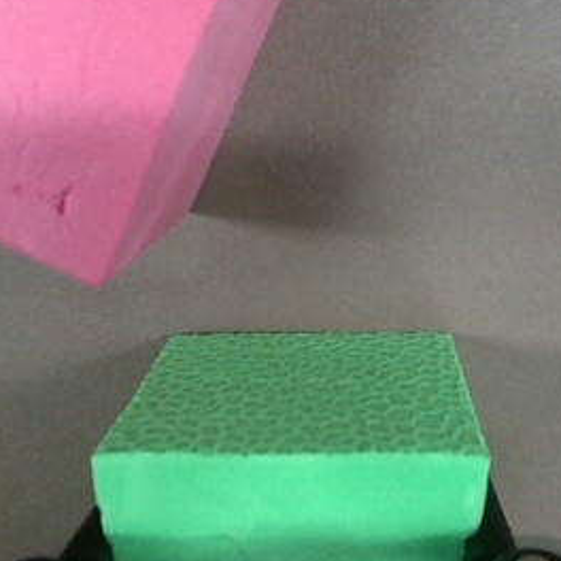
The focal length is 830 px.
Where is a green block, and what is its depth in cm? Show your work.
Pixel: (290, 481)
Edge pixels: (103, 516), (479, 516)
Size in pixels = 479 - 103 = 376 px
Actual size ≈ 5.5 cm
Distance = focal length * actual size / size in pixels = 830 * 5.5 / 376 = 12.1 cm
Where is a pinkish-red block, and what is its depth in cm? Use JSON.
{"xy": [9, 18], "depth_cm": 10.9}
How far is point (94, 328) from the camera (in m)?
0.180
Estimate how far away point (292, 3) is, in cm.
16.6
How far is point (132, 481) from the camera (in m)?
0.118
